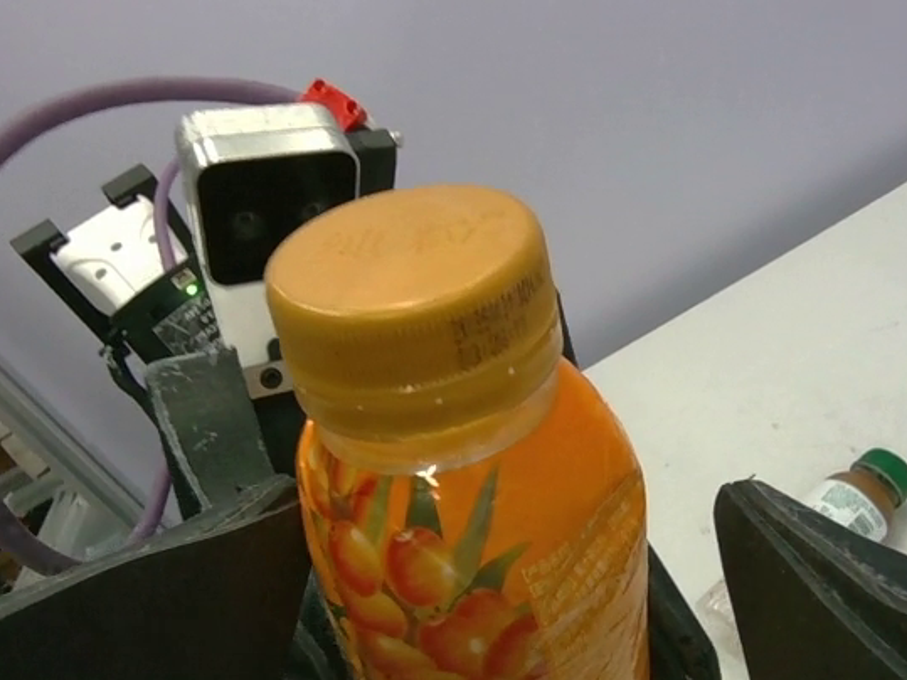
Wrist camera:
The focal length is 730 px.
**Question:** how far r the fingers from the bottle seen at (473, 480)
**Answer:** About 49 mm.

